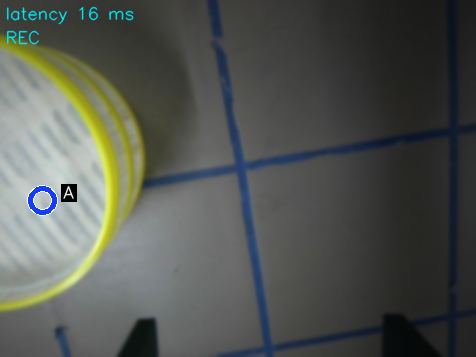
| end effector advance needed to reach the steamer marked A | 0.160 metres. |
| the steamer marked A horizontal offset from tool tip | 0.181 metres left. |
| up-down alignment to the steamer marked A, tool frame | 0.037 metres up. |
